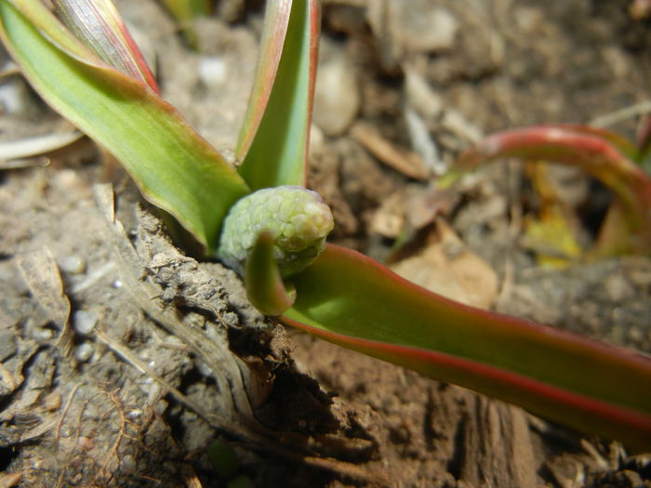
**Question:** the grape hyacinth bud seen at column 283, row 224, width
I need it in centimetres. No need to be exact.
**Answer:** Edge to edge, the grape hyacinth bud seen at column 283, row 224 spans 1 cm.

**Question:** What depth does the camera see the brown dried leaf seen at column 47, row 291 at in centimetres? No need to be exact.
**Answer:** From the lens, the brown dried leaf seen at column 47, row 291 is about 9 cm away.

